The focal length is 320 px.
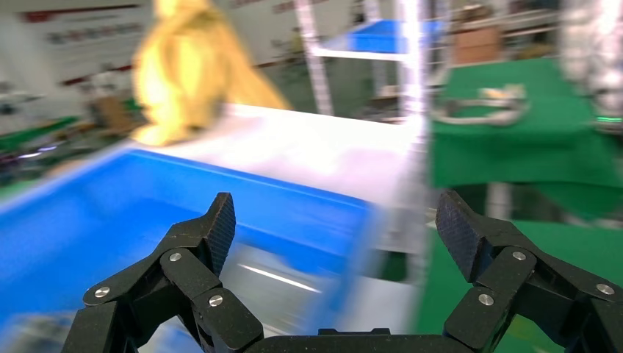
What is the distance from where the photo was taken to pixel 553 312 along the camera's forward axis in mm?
96

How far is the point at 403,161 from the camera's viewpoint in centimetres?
47.9

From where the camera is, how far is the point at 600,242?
59.8 cm

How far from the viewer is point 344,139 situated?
52.9 centimetres

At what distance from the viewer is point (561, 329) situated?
0.318 feet

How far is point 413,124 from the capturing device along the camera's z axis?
58.4 centimetres
